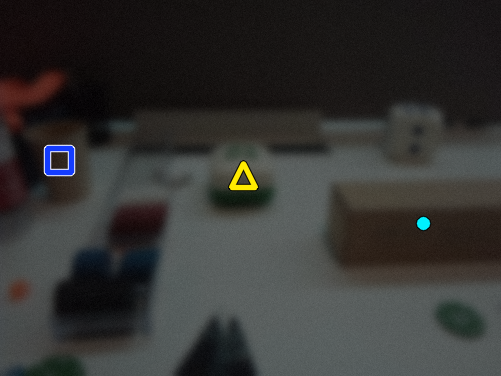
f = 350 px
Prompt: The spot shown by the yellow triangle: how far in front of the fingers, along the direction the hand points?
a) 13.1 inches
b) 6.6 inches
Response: a) 13.1 inches

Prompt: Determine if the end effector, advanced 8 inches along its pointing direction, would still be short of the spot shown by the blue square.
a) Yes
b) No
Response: a) Yes

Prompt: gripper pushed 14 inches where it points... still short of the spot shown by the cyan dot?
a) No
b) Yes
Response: a) No

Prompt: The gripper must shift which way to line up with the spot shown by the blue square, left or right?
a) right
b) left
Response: b) left

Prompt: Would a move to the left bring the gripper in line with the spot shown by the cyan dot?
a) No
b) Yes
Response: a) No

